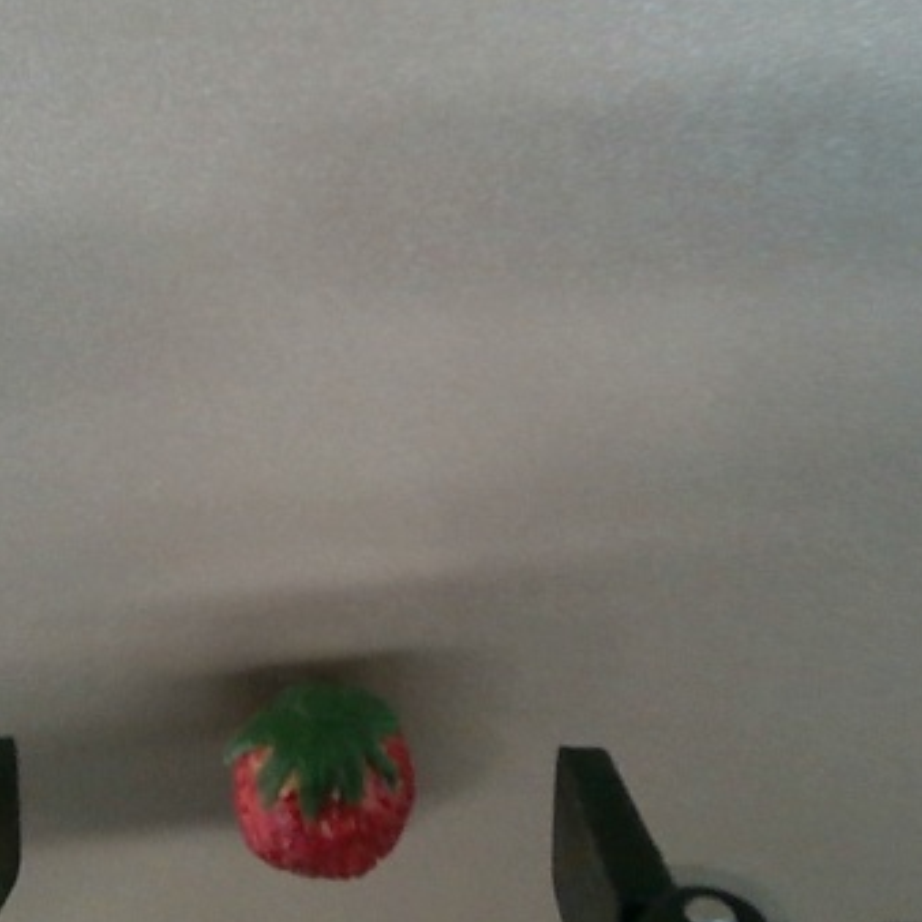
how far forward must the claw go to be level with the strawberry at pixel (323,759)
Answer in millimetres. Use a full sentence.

Counting only the direction the gripper points, the strawberry at pixel (323,759) is ahead of the jaw tips by 6 mm.

